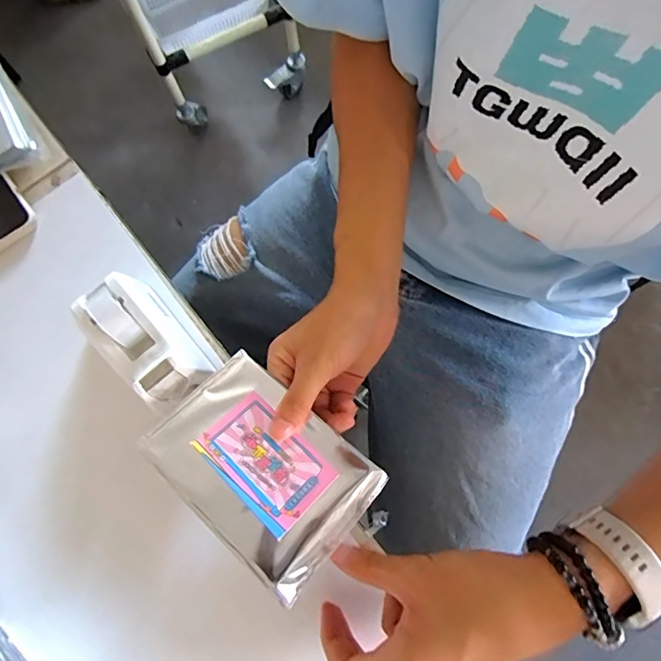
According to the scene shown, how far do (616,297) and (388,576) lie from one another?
31.4 cm

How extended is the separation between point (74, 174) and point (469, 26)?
0.38 metres

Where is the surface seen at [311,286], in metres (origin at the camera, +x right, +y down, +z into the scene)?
(-0.019, -0.045, 0.465)

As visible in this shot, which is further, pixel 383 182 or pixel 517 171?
pixel 383 182

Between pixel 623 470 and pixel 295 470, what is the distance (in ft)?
3.44

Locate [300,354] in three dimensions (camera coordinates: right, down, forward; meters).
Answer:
(-0.021, 0.017, 0.323)

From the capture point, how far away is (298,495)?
0.29 m

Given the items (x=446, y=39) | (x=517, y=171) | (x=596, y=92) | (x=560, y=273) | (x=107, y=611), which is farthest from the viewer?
(x=560, y=273)

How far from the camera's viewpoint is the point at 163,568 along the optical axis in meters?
0.35

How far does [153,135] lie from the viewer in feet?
4.26

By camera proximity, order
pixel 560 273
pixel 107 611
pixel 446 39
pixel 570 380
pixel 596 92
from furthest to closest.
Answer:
1. pixel 570 380
2. pixel 560 273
3. pixel 107 611
4. pixel 446 39
5. pixel 596 92

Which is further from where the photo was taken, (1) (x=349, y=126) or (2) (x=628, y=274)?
(2) (x=628, y=274)

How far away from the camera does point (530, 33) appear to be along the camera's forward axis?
8.90 inches

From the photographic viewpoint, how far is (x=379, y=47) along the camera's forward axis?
0.34 meters

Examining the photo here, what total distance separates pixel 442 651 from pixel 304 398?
162 mm

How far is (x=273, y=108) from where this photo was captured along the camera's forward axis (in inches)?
53.15

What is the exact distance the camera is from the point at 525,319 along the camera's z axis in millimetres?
409

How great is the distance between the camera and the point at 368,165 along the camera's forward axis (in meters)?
0.34

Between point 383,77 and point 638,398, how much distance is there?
111.6 cm

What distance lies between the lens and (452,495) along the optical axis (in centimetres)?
45.5

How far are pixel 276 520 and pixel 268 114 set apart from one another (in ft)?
4.31

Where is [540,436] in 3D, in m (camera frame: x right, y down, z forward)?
(0.196, 0.099, 0.429)

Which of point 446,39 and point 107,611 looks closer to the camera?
point 446,39
